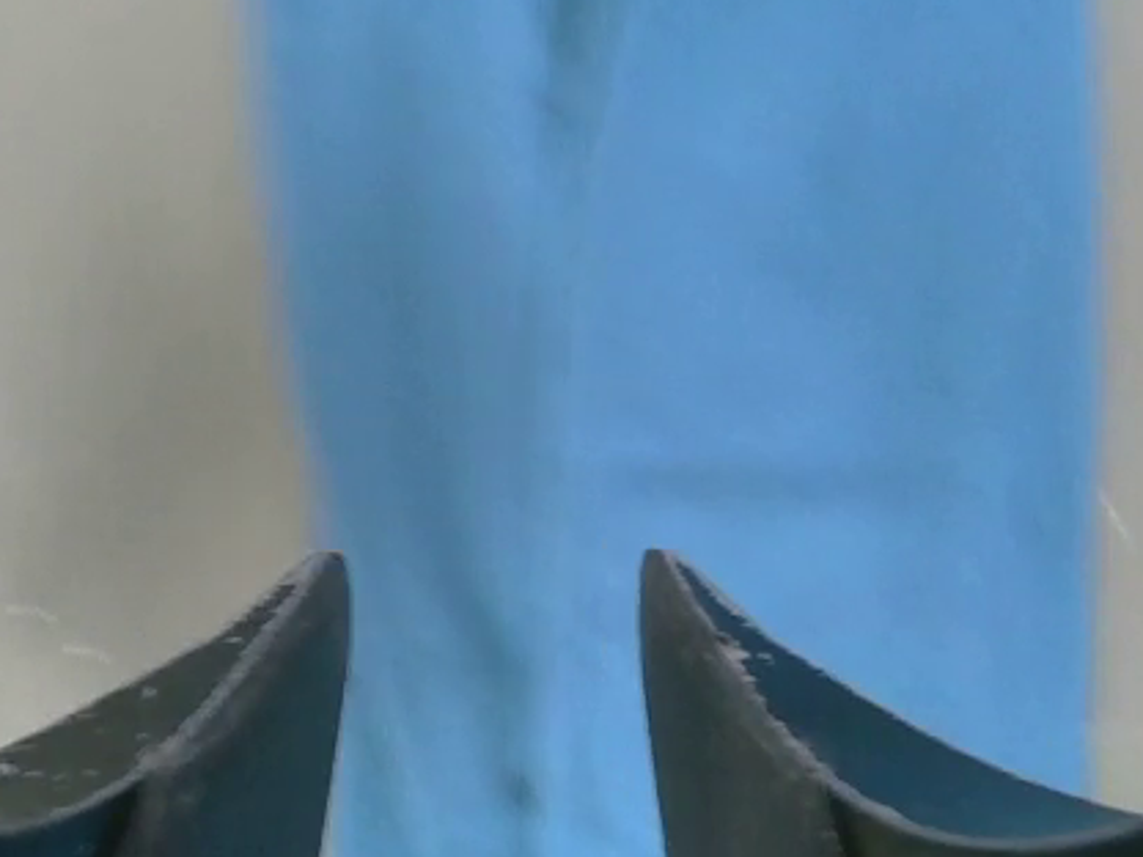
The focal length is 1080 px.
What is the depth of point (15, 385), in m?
0.321
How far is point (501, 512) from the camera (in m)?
0.295
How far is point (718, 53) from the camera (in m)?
0.280
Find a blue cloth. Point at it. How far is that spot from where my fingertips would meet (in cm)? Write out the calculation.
Where the fingertips would meet: at (492, 573), depth ≈ 14.9 cm
Blue cloth: at (680, 108), depth ≈ 28.1 cm
Forward = object depth - fingertip depth = 28.1 - 14.9 = 13.2 cm
Right of the fingertips ≈ 4.6 cm
Down from the fingertips ≈ -10.3 cm
Distance = √(forward² + right² + down²) = √(13.2² + 4.6² + (-10.3)²) = 17.4 cm
